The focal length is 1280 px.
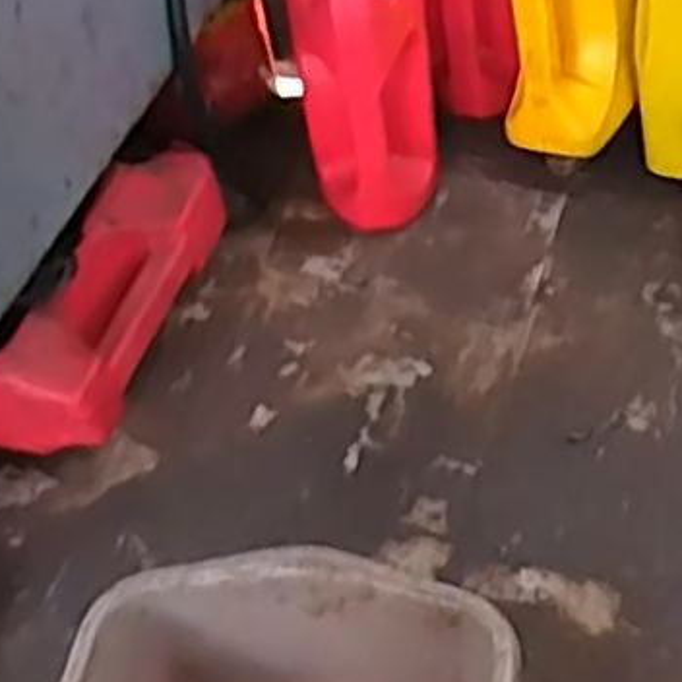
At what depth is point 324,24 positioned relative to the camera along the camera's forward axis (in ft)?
3.26

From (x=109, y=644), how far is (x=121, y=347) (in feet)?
0.90

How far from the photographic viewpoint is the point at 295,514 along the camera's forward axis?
971mm

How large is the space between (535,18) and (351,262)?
0.26 meters

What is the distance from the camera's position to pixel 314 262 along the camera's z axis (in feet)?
3.73

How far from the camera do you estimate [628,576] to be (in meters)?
0.90

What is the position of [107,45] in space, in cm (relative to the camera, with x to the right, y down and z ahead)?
(-16.9, -21.4, 94.5)

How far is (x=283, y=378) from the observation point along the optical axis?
3.469 feet

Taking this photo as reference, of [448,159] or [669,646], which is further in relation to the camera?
[448,159]

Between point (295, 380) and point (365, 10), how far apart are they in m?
0.30

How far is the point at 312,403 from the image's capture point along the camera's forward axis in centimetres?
103.8

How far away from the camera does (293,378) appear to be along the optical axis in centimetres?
105.8

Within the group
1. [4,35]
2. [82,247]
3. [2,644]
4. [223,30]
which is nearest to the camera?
[4,35]

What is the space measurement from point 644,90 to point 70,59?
0.48 m

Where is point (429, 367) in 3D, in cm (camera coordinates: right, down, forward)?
(7.2, 2.1, 105.2)

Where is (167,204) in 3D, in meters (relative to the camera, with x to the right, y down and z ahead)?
(-0.142, -0.112, 1.068)

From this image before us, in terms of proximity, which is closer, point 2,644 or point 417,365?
point 2,644

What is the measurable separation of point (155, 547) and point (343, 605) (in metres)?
0.23

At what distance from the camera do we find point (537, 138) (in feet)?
3.66

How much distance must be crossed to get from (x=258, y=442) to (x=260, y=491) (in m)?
0.05

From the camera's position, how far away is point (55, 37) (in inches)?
34.59

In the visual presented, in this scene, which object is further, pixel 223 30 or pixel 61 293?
pixel 223 30

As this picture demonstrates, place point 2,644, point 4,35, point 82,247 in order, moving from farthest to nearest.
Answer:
point 82,247 > point 2,644 > point 4,35
